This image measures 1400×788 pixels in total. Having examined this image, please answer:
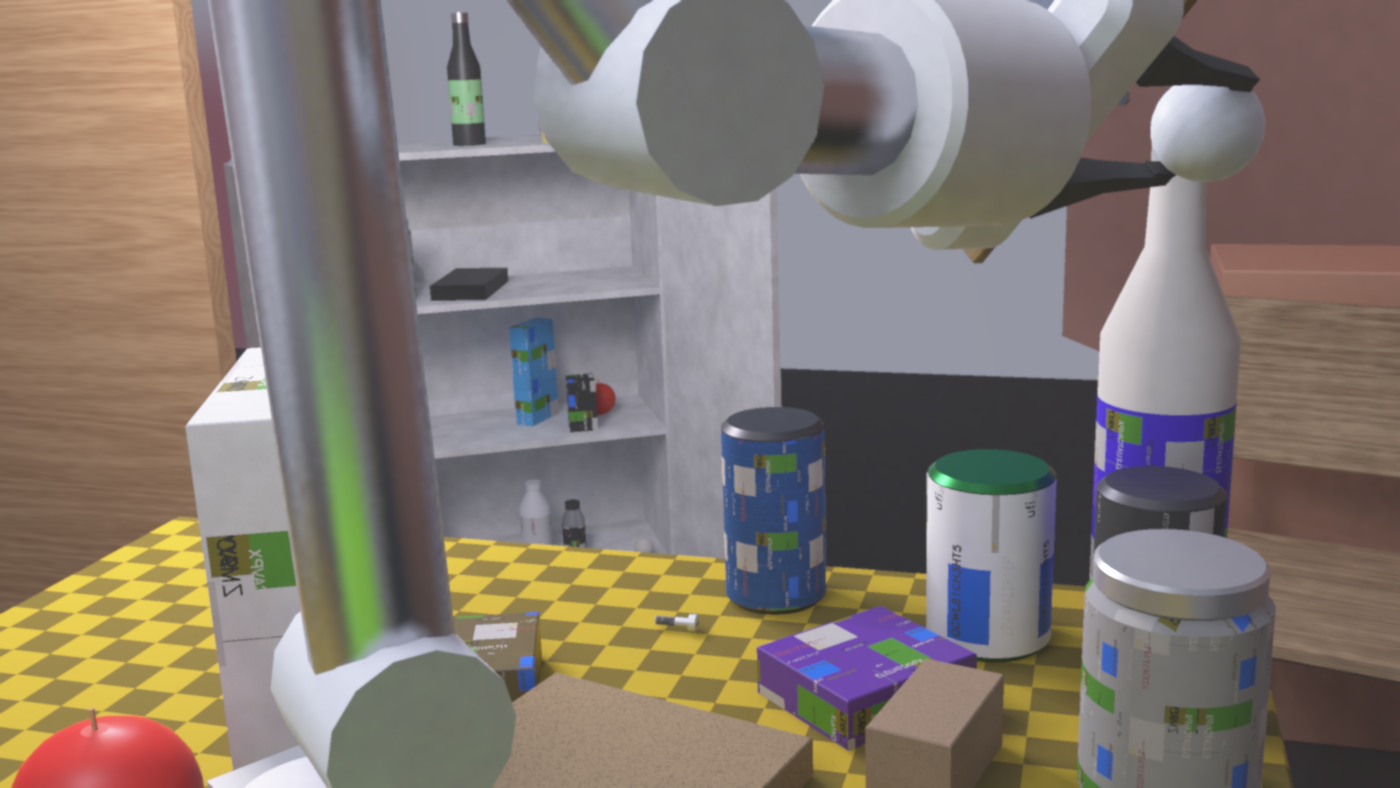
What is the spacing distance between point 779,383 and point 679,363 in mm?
316

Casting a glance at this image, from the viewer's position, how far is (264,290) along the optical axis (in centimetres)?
33.7

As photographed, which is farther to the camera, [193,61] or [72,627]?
[193,61]

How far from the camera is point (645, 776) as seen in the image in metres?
0.653

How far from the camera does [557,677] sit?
2.478 ft

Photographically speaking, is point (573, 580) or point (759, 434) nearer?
point (759, 434)

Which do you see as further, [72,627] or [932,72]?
[72,627]

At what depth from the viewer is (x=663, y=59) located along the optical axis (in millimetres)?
312

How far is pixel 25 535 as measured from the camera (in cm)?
207.5

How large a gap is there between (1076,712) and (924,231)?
1.264 feet

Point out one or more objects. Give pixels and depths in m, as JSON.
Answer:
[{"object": "box", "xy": [937, 729], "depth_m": 0.648}, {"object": "can", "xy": [991, 552], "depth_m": 0.780}]

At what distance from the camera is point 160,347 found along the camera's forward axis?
1.916 meters

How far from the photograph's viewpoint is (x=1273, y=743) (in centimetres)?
70.4

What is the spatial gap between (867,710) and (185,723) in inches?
14.91

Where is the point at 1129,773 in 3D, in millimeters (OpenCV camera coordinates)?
(196, 173, 624)

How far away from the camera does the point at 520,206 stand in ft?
8.832

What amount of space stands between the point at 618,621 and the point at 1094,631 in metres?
0.341

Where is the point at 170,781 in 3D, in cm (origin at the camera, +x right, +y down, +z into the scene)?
(-23.2, 16.9, 59.9)
